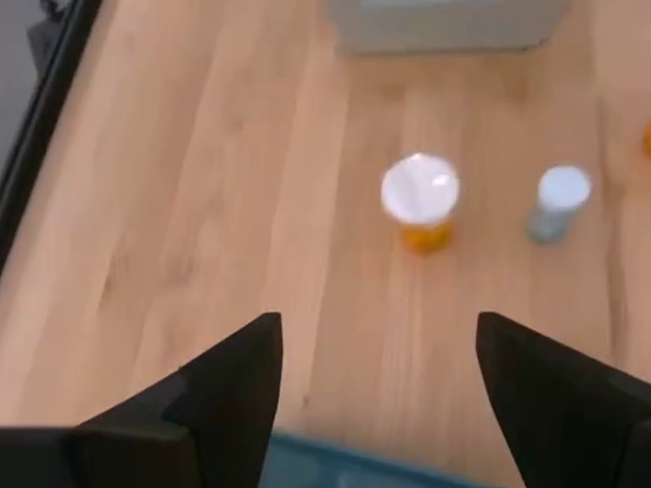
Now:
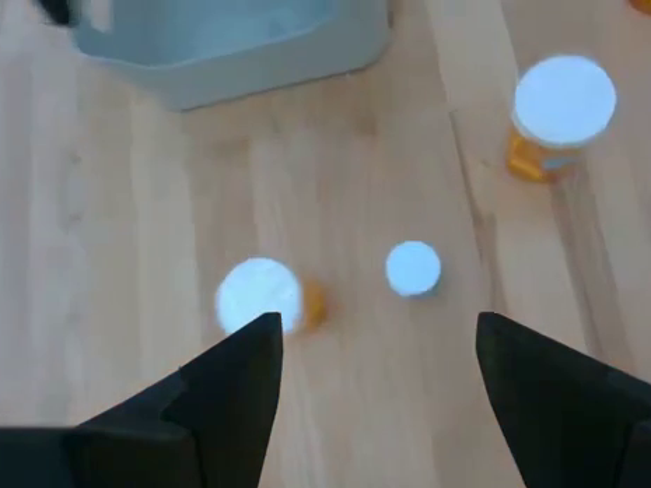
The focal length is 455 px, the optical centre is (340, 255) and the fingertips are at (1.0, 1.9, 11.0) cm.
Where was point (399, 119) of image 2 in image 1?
[549, 94]
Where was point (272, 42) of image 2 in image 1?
[458, 3]
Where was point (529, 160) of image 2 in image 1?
out of view
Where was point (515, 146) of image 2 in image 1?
out of view
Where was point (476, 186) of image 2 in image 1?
[611, 159]
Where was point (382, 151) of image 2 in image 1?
[529, 117]
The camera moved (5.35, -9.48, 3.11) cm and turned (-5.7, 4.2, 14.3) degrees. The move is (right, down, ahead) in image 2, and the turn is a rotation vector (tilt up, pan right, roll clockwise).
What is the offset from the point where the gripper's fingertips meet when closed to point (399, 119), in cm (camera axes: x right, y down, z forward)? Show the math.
Match in image 1: (549, 94)
Lens distortion: small
Corrected for the turn = (549, 94) rotated by (5.7, -4.2, -14.3) degrees = (467, 2)
Parallax in y = 2 − 119 = -117 px
Pixels from centre = 2 − 255 = -253 px
Depth = (focal length × move down − pixels from centre × move ahead) ÷ parallax = (455 × (-9.48) − (-253) × 3.11) ÷ (-117) = (-4313.4 − (-786.83)) ÷ (-117) = -3526.57 ÷ (-117) = 30.1 cm
Right of the camera = (x − centre x) × depth ÷ focal length = (399 − 340) × 30.1 ÷ 455 = 3.9 cm
Down from the camera = (y − centre y) × depth ÷ focal length = (119 − 255) × 30.1 ÷ 455 = -9.0 cm
From the fingertips = (right, down, depth) − fingertips = (3.9, -9.0, 30.1) − (1.0, 1.9, 11.0) = (2.9, -10.9, 19.1) cm
Between the fingers? no
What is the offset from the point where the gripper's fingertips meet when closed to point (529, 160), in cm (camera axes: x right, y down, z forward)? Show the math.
Match in image 1: out of view, so can't triangulate
Depth by eye ≈ 25.2 cm
Right of the camera = (x − centre x) × depth ÷ focal length = (529 − 340) × 25.2 ÷ 455 = 10.5 cm
Down from the camera = (y − centre y) × depth ÷ focal length = (160 − 255) × 25.2 ÷ 455 = -5.3 cm
From the fingertips = (right, down, depth) − fingertips = (10.5, -5.3, 25.2) − (1.0, 1.9, 11.0) = (9.5, -7.2, 14.2) cm
Between the fingers? no
